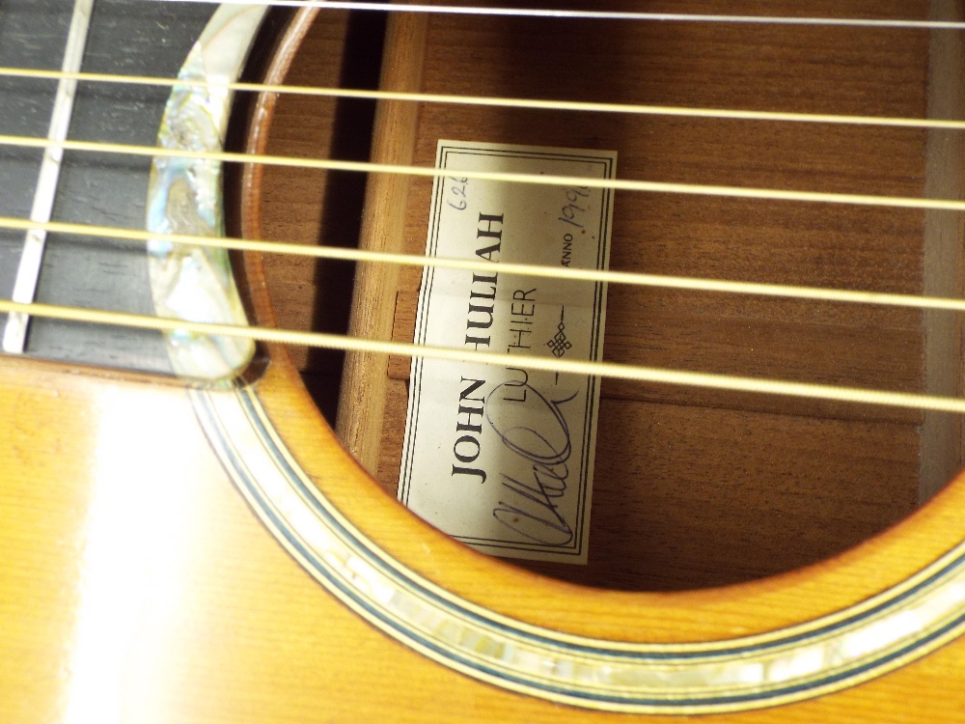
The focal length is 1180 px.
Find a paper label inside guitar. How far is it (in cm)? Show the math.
Position in the image: (491, 410)
Endpoints: (500, 555), (520, 147)
Apparent size = √((520 - 500)² + (555 - 147)²) = 408 px
Physical size ≈ 7.1 cm
Distance from the camera = focal length · physical size / apparent size = 1180 · 7.1 / 408 = 20.5 cm
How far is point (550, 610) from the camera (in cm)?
15.3
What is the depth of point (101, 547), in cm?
15.7
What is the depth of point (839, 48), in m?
0.211
